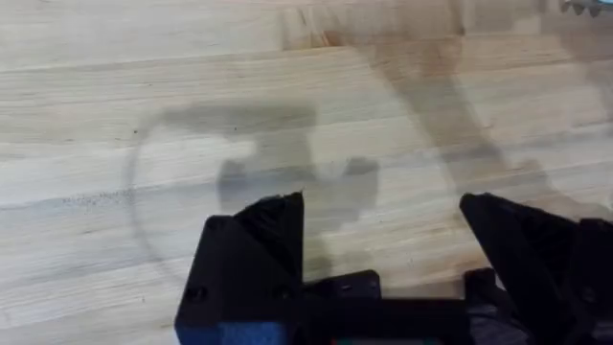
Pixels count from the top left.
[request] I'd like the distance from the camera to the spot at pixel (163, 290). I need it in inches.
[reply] Approximately 16.5 inches.
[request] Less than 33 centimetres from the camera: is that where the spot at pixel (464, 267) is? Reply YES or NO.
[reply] NO.
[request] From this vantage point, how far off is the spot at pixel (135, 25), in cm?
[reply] Its depth is about 38.0 centimetres.
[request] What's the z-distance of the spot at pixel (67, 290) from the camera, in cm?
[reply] 39.9 centimetres from the camera.
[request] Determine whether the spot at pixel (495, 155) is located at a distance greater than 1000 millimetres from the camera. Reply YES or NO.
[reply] NO.
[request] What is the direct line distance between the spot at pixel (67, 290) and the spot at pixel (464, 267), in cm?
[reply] Roughly 50.5 centimetres.
